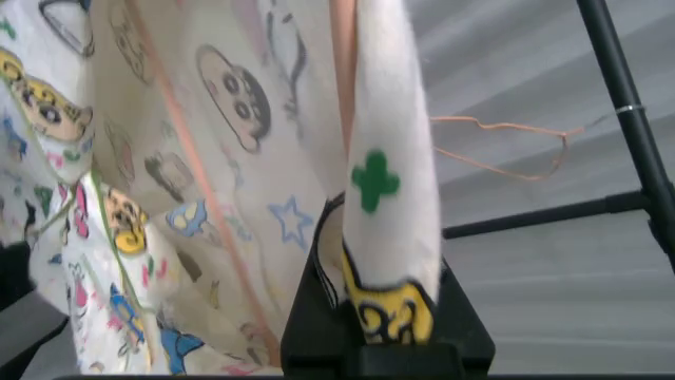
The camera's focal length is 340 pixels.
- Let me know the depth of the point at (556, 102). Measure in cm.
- about 90.5 centimetres
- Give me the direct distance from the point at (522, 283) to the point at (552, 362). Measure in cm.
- about 25.8 centimetres
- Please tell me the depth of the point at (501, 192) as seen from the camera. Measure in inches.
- about 40.8 inches
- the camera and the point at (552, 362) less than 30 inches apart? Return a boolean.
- false
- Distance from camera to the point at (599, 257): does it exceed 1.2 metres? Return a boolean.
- false
